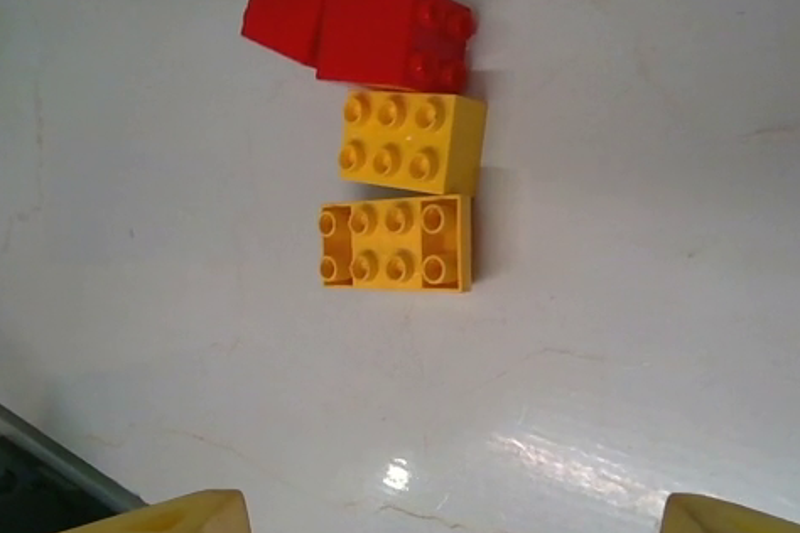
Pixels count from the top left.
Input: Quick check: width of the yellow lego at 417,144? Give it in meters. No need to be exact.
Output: 0.03m
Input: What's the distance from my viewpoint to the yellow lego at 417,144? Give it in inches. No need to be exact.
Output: 9in
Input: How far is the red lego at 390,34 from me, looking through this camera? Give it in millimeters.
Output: 206mm
